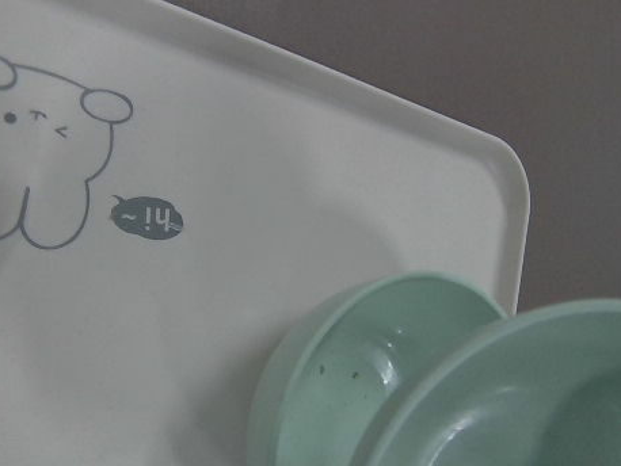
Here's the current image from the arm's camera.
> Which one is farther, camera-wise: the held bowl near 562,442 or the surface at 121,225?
The surface at 121,225 is further away.
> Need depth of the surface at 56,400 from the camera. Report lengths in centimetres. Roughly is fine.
Maybe 22 cm.
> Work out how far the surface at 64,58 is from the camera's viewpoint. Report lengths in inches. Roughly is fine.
It's about 9 in away.
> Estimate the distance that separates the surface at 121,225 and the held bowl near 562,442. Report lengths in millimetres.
Roughly 171 mm in a straight line.
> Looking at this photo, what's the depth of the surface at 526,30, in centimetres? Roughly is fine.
The surface at 526,30 sits about 36 cm away.
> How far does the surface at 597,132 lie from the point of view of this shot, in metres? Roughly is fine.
Roughly 0.40 m from the viewpoint.
